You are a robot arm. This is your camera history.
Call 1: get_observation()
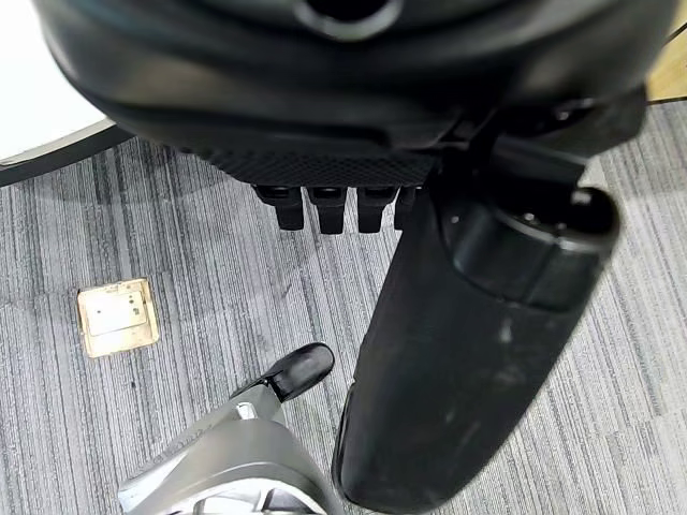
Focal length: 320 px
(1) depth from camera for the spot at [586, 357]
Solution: 0.670 m
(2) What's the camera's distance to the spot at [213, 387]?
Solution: 0.589 m
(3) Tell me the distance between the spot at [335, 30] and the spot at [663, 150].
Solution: 1.054 m
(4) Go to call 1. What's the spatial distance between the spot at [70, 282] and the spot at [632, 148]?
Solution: 1.208 m
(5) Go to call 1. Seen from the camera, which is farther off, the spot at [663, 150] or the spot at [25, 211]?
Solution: the spot at [663, 150]
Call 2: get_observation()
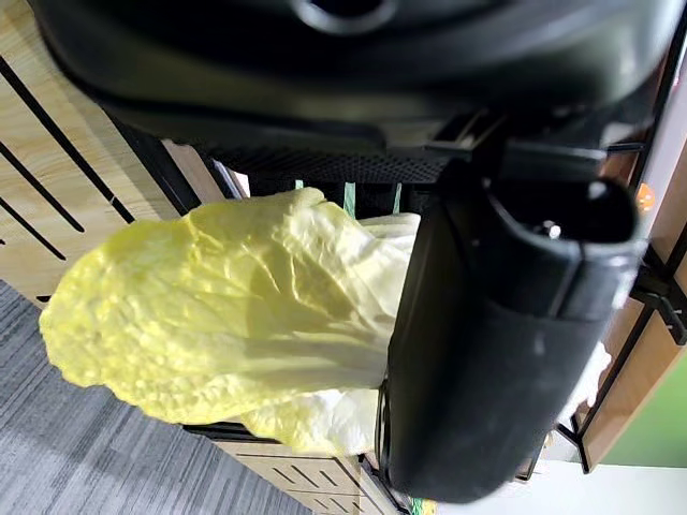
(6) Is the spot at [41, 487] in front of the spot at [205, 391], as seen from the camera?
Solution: no
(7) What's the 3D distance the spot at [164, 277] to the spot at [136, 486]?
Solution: 1.072 m
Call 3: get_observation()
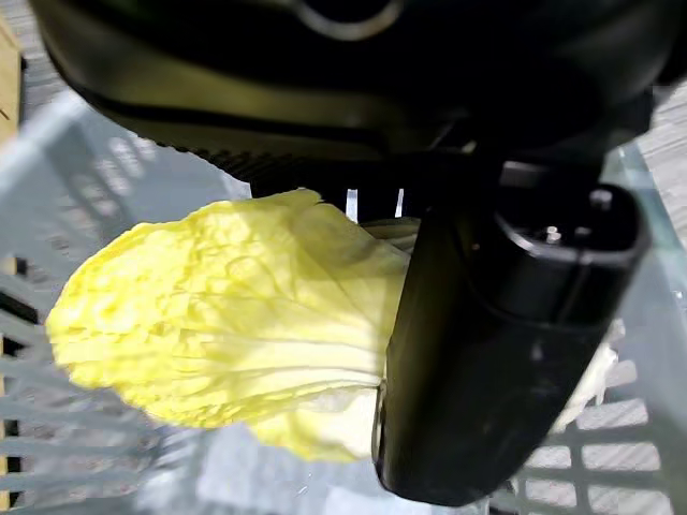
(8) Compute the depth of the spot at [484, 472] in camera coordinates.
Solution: 0.075 m
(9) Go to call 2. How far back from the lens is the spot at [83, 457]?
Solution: 0.743 m
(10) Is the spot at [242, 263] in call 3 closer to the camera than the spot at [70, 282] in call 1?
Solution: yes
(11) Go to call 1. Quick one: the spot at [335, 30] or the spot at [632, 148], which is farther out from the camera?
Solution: the spot at [632, 148]
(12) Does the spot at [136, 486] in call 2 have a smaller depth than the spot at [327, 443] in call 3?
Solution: no
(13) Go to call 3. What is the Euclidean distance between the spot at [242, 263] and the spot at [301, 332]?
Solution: 0.025 m
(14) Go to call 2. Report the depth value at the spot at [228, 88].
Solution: 0.049 m
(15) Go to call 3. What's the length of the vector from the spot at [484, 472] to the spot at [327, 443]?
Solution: 0.047 m
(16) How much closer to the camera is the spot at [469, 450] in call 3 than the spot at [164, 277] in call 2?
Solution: 0.036 m
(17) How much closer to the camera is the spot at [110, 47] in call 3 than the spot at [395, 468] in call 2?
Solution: 0.030 m
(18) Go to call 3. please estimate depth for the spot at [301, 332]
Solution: 0.092 m
